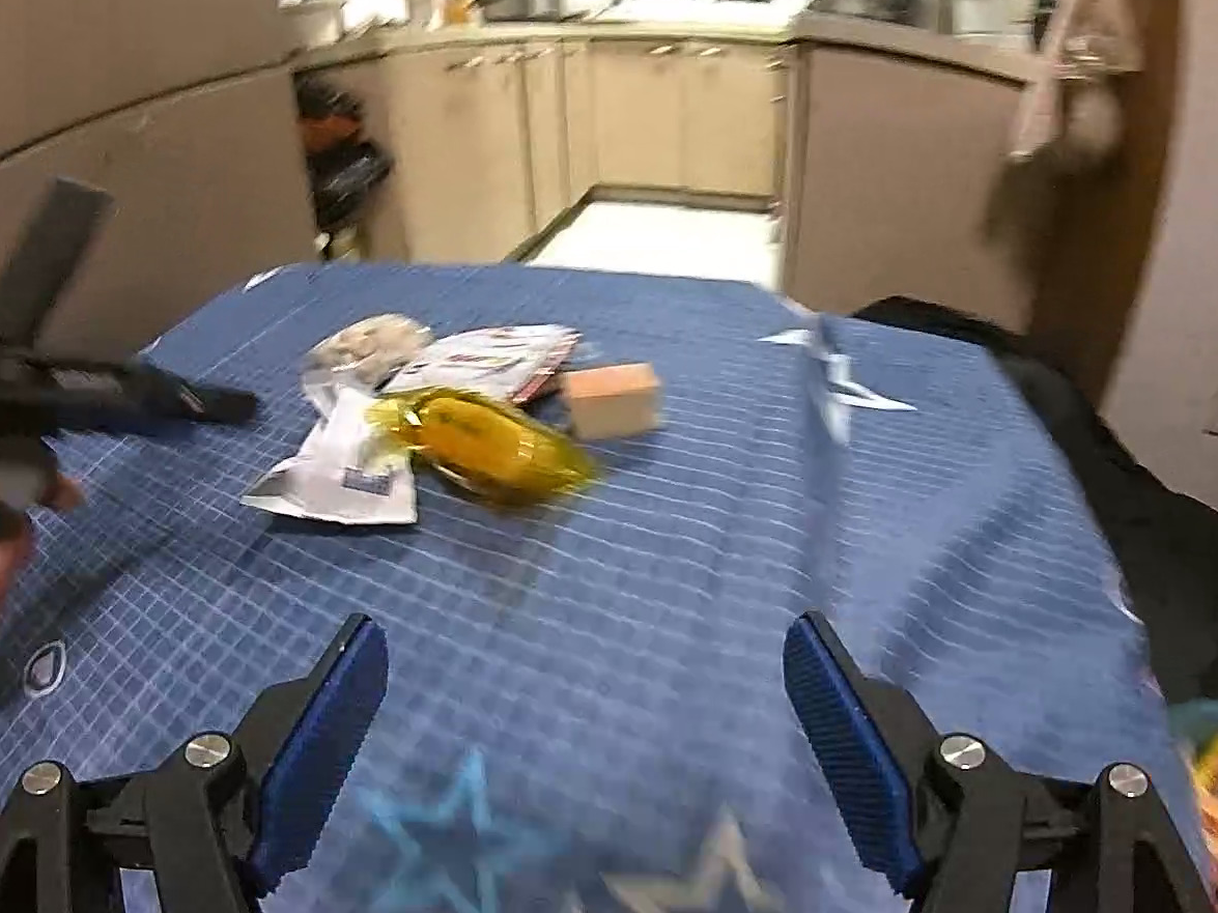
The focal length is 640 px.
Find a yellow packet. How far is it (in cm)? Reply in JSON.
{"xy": [481, 443], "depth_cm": 30.2}
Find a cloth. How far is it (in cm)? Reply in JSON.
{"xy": [585, 864], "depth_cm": 17.8}
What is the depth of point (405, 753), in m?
0.212
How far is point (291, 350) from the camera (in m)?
0.474
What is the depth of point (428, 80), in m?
1.253
